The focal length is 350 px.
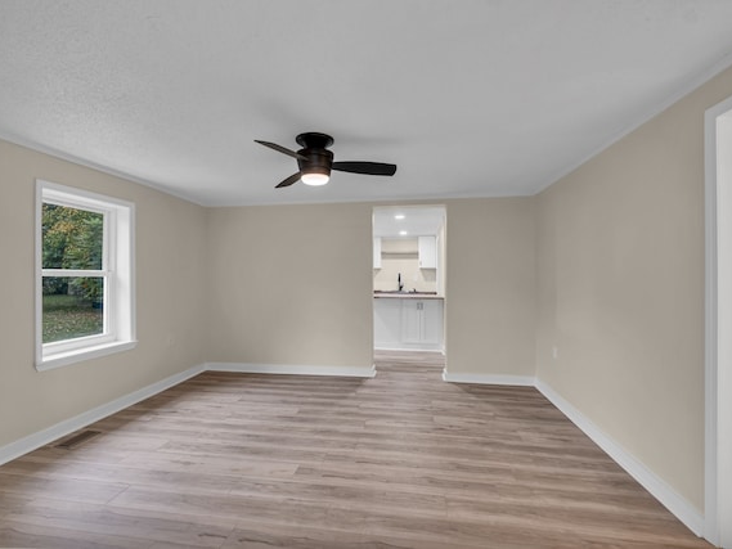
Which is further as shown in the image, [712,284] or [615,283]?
[615,283]

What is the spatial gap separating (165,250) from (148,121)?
7.45 ft

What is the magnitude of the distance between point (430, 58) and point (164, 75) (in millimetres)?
1325

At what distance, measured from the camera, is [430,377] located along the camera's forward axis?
4812 mm

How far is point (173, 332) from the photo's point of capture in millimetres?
4371

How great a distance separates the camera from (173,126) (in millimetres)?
2384

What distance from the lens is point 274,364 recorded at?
4944 millimetres

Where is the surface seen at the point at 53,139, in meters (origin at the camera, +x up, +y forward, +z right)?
(1.01, 2.57, -2.34)

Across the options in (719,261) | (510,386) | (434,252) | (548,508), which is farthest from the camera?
(434,252)

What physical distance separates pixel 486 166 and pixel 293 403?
3.09 m

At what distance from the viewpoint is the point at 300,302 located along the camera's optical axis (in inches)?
193

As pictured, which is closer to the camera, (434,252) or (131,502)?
(131,502)

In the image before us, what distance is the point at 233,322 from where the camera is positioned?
5.02 metres

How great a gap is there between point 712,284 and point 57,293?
4.65m

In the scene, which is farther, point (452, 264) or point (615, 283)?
point (452, 264)

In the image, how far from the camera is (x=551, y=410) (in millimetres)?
3625

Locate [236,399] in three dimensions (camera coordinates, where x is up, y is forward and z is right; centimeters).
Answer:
(-138, 385, -144)

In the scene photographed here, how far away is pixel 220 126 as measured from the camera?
94.3 inches

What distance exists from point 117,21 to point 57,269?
2.66 m

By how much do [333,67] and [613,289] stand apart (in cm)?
250

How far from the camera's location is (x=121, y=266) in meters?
3.69

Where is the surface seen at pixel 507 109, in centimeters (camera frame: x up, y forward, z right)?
(102, 222, 87)

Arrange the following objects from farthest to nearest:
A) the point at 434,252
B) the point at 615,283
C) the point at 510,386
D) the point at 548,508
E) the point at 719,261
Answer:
the point at 434,252, the point at 510,386, the point at 615,283, the point at 548,508, the point at 719,261
